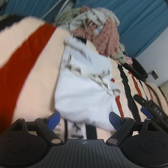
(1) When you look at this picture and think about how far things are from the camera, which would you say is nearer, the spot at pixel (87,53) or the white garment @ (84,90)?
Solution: white garment @ (84,90)
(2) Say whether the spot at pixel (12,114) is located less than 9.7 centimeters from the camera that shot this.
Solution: nope
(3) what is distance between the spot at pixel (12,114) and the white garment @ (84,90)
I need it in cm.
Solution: 19.5
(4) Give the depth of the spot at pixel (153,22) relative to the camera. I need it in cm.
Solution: 124.7
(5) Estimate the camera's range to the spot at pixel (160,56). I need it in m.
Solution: 1.375
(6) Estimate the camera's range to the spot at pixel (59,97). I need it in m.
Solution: 0.214
